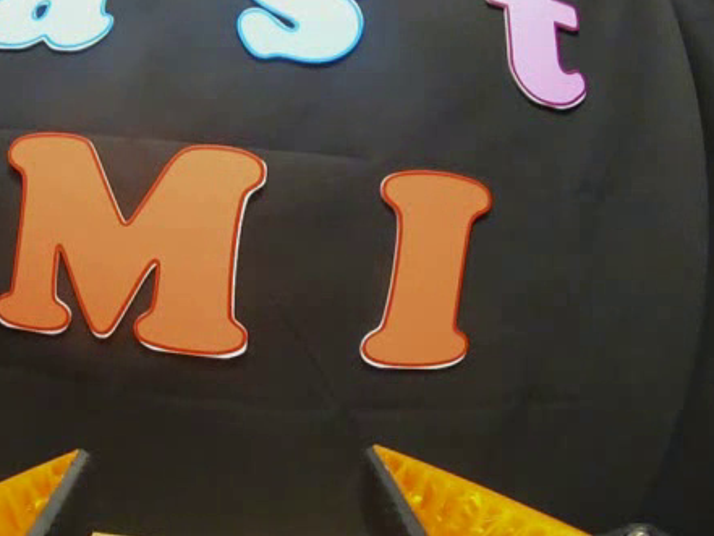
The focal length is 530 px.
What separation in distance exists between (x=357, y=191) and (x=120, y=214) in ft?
1.062

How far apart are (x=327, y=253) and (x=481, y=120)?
0.336 metres

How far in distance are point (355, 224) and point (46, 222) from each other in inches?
16.73

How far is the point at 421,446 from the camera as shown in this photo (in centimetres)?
77.4

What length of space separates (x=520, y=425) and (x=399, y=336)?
0.303m

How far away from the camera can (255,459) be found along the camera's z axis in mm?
713

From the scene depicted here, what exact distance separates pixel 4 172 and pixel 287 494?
699 millimetres

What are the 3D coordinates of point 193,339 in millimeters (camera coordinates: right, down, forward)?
(-215, 111, 664)

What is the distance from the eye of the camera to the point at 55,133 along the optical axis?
61.1 cm

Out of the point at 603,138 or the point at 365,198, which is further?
the point at 603,138

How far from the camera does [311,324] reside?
70.3cm

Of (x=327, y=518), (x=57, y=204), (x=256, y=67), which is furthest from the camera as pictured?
(x=327, y=518)

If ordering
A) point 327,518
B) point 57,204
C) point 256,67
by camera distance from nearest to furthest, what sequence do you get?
point 57,204 → point 256,67 → point 327,518

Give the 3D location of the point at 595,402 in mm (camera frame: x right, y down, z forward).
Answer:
(441, 272, 839)

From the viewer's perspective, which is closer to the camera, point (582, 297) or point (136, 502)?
point (136, 502)

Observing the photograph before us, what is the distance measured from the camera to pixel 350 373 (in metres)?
0.725

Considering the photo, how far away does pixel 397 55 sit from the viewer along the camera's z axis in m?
0.727

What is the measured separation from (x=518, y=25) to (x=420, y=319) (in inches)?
23.13

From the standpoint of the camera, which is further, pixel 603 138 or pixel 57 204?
pixel 603 138

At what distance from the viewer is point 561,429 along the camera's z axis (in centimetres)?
83.0

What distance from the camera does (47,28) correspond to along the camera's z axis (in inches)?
23.76

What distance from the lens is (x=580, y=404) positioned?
832 mm

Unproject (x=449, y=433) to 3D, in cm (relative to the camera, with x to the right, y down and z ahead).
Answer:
(15.8, 29.4, 78.2)
